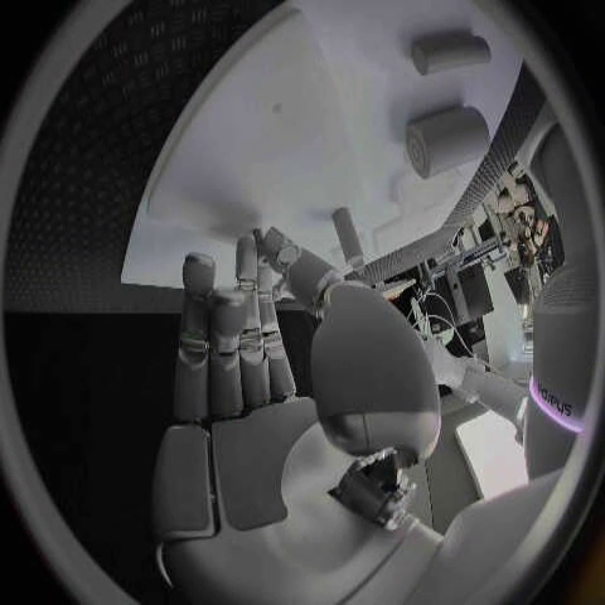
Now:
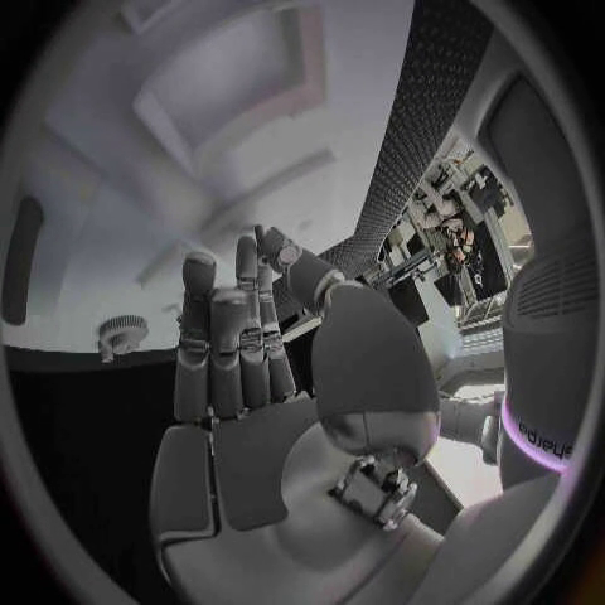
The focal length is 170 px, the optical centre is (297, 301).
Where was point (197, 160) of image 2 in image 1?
[397, 204]
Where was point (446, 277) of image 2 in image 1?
[516, 271]
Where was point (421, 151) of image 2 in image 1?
[488, 183]
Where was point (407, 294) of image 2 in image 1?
[476, 281]
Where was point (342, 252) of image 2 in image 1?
[429, 239]
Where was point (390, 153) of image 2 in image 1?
[469, 190]
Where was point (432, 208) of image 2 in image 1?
[505, 191]
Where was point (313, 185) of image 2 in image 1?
[430, 211]
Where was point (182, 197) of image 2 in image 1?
[383, 215]
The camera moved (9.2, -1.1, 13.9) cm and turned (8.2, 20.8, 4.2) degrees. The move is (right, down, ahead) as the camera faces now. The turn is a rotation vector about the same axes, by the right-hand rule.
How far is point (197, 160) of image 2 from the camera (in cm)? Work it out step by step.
Match in image 1: (397, 204)
Lens distortion: too large to triangulate
Depth by eye: about 6.7 cm
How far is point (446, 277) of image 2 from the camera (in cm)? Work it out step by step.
Match in image 1: (516, 271)
Lens distortion: too large to triangulate
Depth by eye: about 255.7 cm
